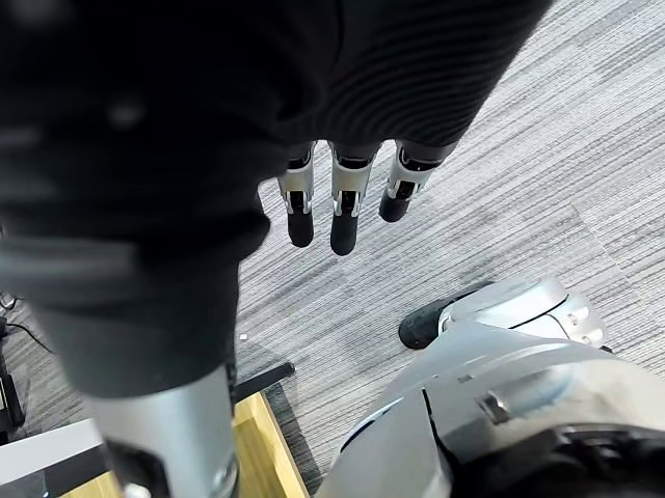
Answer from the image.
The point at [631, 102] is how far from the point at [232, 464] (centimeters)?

Around 68 centimetres

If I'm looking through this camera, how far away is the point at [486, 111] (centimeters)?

Around 52 centimetres

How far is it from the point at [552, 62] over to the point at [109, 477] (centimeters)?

Around 79 centimetres

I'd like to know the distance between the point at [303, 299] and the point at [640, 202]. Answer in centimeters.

Around 55 centimetres

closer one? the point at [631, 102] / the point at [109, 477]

The point at [109, 477]

